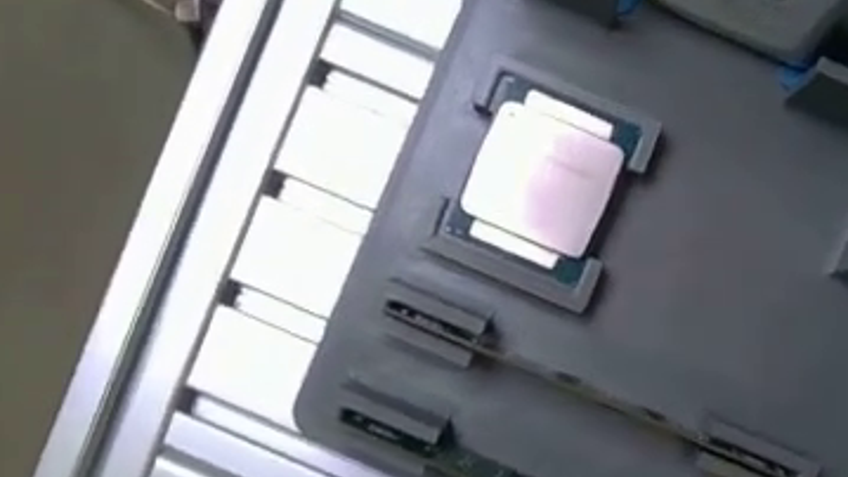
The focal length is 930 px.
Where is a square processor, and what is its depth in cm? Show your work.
Position in the image: (544, 178)
Endpoints: (481, 152), (606, 207)
Span in pixels = sqrt((606 - 481)**2 + (207 - 152)**2) = 137 px
Real span ~ 4.2 cm
Distance from the camera = focal length * real span / span in pixels = 930 * 4.2 / 137 = 28.5 cm
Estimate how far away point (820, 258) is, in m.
0.300
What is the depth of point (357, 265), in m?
0.307
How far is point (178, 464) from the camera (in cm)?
32.1
